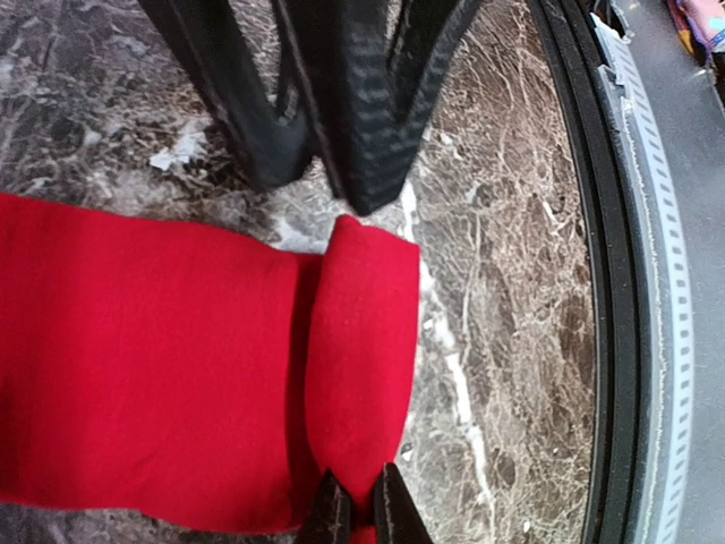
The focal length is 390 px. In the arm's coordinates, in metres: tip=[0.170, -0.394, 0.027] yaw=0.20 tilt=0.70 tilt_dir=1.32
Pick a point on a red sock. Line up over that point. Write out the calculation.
Red sock: at (193, 367)
Spot straight below the gripper: (342, 461)
Offset right in the image ≈ -0.041 m
Offset up in the image ≈ 0.029 m
Image right, in the arm's axes = (cos(yaw), sin(yaw)) = (cos(0.20), sin(0.20)) = (0.980, 0.199)
Image up, in the arm's axes = (-sin(yaw), cos(yaw)) = (-0.199, 0.980)
Move = offset right × image right + offset up × image up = -0.041 × (0.980, 0.199) + 0.029 × (-0.199, 0.980) = (-0.046, 0.020) m
Goal = tip + move = (0.170, -0.394) + (-0.046, 0.020) = (0.124, -0.374) m
Length of the move = √((-0.046)² + 0.020²) = 0.050 m
Lined up to begin with (within 0.02 m)? 0.050 ≥ 0.02, so no
